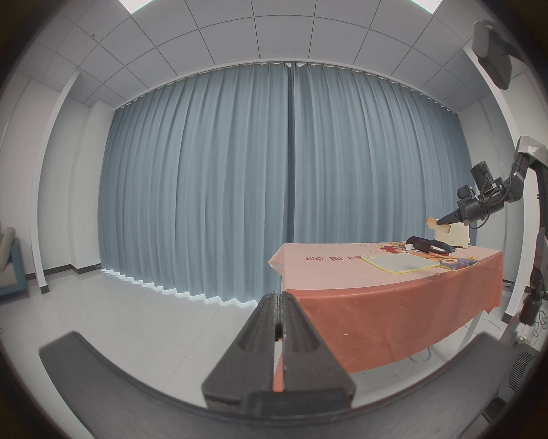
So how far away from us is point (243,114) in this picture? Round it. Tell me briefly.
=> The range from the camera to point (243,114) is 1.4 meters.
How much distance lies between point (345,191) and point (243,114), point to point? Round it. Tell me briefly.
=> In the real scene, point (345,191) and point (243,114) are separated by 1.3 meters, point to point.
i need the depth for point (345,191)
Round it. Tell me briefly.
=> Point (345,191) is at a depth of 1.3 meters.
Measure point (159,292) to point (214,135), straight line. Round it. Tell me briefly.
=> The direct distance between point (159,292) and point (214,135) works out to 1.9 meters.
